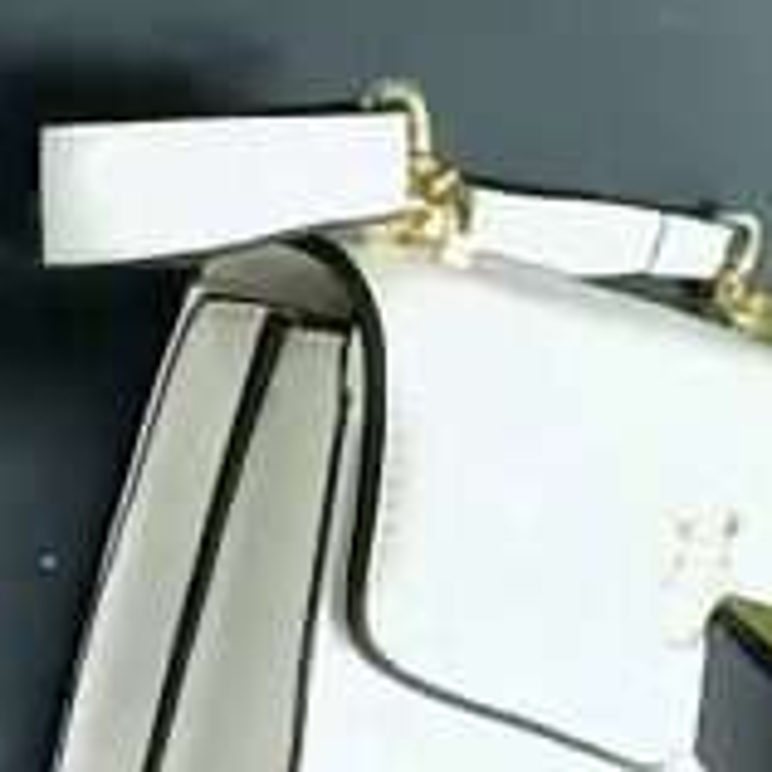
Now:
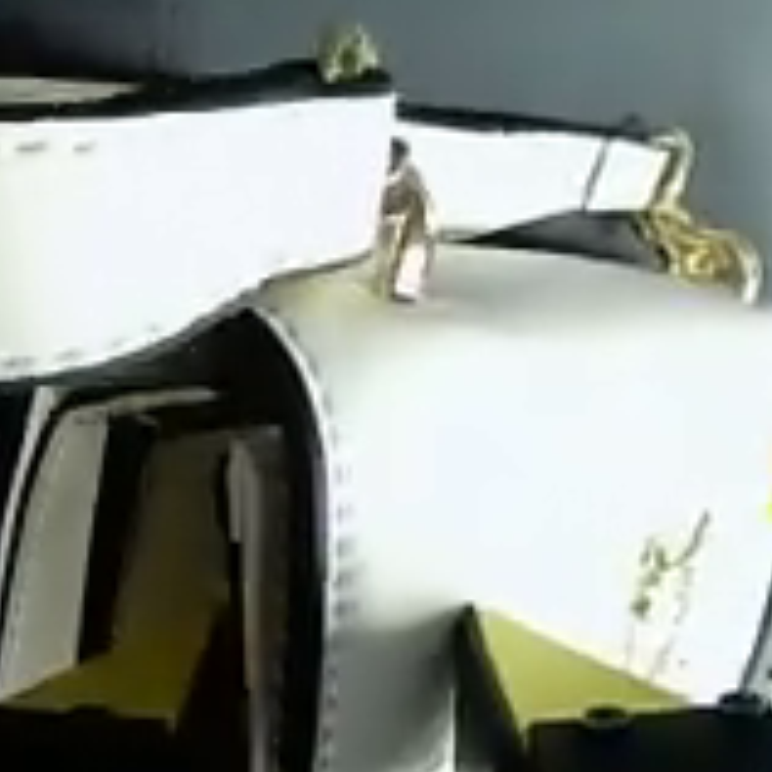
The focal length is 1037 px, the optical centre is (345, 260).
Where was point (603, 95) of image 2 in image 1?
[693, 179]
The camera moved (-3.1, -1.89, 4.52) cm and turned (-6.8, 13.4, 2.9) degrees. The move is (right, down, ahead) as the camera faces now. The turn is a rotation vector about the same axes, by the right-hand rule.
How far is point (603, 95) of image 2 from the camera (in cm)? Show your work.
Same point in image 1: (693, 179)
Lens distortion: too large to triangulate
Estimated depth ≈ 22.7 cm
